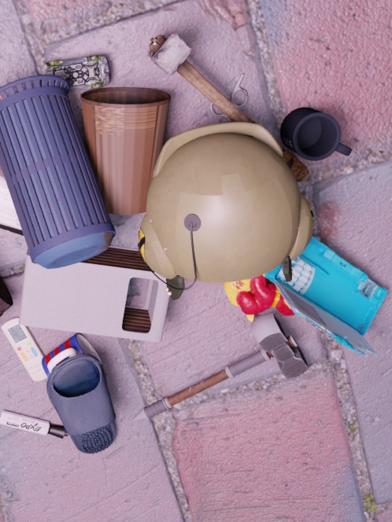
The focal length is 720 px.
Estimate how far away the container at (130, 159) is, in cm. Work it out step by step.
Edges: (125, 87), (125, 215)
Physical size parallel to the image plane: about 19.4 cm
Size in the image = 215 - 87 = 128 px
Distance from the camera = focal length * physical size / size in the image = 720 * 19.4 / 128 = 109.1 cm
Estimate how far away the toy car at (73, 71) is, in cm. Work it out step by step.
Edges: (46, 71), (109, 63)
Physical size parallel to the image plane: about 9.6 cm
Size in the image = sqrt((109 - 46)^2 + (71 - 63)^2) = 64 px
Distance from the camera = focal length * physical size / size in the image = 720 * 9.6 / 64 = 108.0 cm
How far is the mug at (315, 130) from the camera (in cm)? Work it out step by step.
Edges: (279, 134), (341, 134)
Physical size parallel to the image plane: about 9.4 cm
Size in the image = 341 - 279 = 62 px
Distance from the camera = focal length * physical size / size in the image = 720 * 9.4 / 62 = 109.2 cm
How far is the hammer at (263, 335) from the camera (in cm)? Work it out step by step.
Edges: (136, 416), (308, 367)
Physical size parallel to the image plane: about 31.1 cm
Size in the image = sqrt((308 - 136)^2 + (416 - 367)^2) = 179 px
Distance from the camera = focal length * physical size / size in the image = 720 * 31.1 / 179 = 125.1 cm
